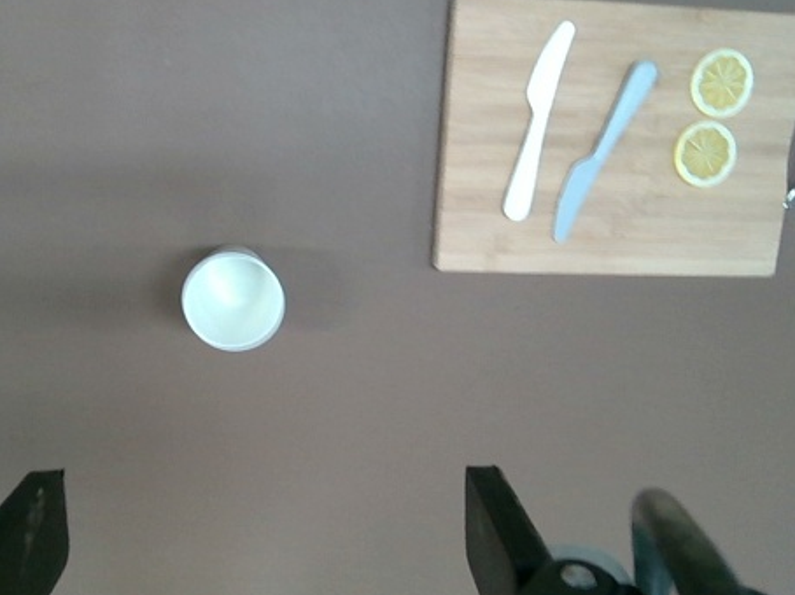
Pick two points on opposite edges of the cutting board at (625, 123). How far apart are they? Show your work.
Real size: about 24.0 cm
Edges: (615, 273), (633, 4)
Size in pixels = sqrt((633 - 615)^2 + (273 - 4)^2) = 270 px
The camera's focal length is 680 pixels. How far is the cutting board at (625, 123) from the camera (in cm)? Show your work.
Depth = focal length * real size / size in pixels = 680 * 24.0 / 270 = 60.4 cm
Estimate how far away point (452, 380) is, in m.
0.64
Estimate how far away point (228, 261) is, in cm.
55.3
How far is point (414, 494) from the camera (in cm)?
65.7
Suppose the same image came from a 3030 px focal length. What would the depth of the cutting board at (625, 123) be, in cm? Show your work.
Depth = focal length * real size / size in pixels = 3030 * 24.0 / 270 = 269.3 cm
